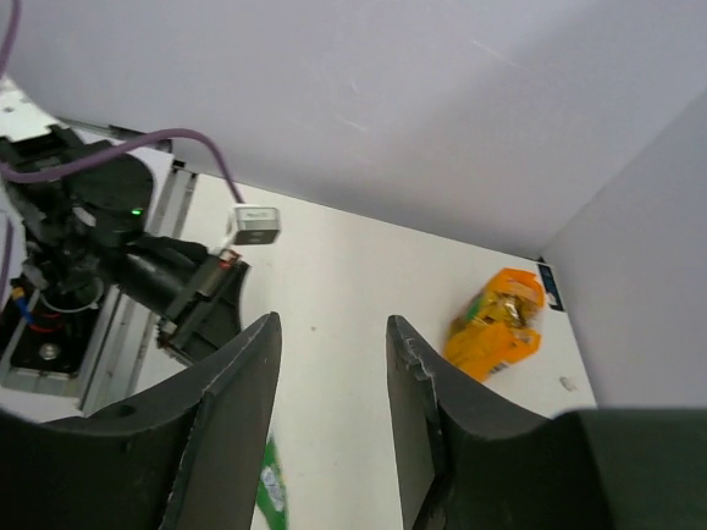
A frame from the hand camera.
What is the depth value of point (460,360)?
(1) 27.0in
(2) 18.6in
1
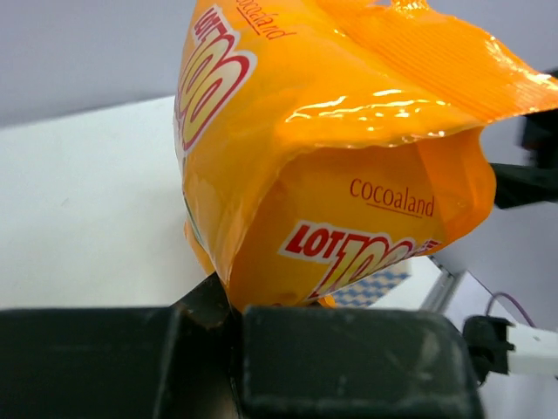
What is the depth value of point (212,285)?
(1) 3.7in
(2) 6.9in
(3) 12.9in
1
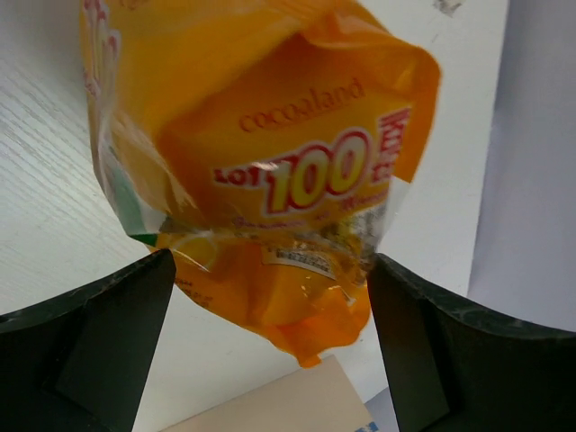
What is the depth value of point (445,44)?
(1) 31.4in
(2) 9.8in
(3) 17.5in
2
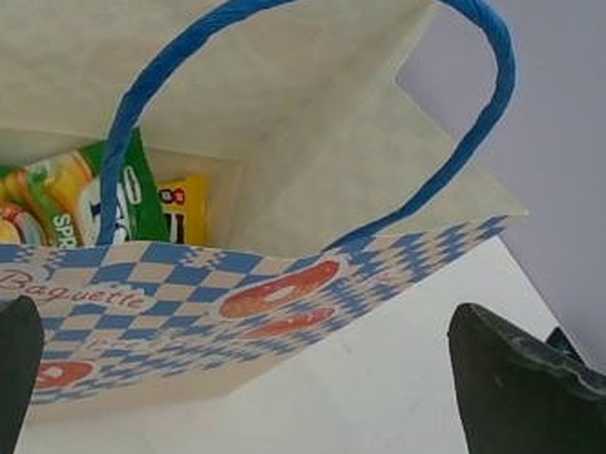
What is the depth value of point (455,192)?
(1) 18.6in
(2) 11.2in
2
